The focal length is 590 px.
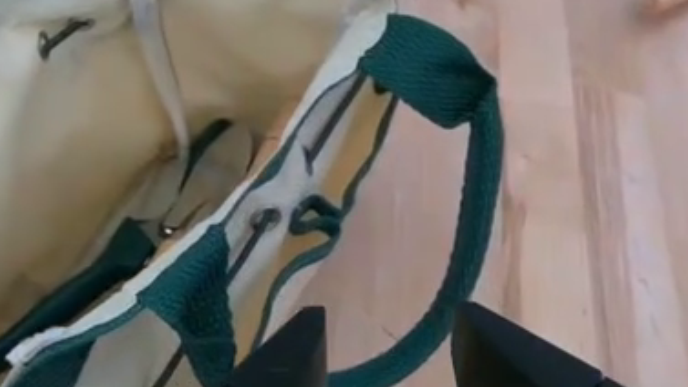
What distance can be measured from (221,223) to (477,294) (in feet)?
0.604

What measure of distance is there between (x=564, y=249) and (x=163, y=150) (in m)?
0.215

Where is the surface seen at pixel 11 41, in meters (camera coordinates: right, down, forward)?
(-0.106, -0.048, 0.187)

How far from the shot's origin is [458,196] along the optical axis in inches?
12.81

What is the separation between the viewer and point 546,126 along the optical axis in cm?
35.9

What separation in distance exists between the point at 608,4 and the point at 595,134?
12.2 cm

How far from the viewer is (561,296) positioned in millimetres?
301

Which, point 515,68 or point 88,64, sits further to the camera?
point 515,68

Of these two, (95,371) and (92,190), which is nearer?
(95,371)

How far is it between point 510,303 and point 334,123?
6.25 inches

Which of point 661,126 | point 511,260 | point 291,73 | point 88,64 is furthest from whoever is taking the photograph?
point 661,126

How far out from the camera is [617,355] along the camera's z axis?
0.288 m

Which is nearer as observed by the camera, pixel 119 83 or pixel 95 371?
pixel 95 371

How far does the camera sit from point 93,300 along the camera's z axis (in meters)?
0.237

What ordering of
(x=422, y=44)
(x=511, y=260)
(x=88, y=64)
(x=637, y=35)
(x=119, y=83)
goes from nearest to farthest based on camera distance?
1. (x=422, y=44)
2. (x=88, y=64)
3. (x=119, y=83)
4. (x=511, y=260)
5. (x=637, y=35)

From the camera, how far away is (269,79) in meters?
0.271

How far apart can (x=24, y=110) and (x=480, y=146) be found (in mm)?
152

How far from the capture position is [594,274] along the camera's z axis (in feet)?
1.017

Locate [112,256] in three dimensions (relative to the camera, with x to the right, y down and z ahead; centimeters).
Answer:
(-9.8, 2.7, 24.6)

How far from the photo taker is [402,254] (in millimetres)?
303

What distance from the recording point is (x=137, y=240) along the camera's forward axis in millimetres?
257

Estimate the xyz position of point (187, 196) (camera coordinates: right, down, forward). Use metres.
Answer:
(-0.075, 0.002, 0.280)

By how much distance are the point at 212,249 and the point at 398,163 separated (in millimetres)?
204
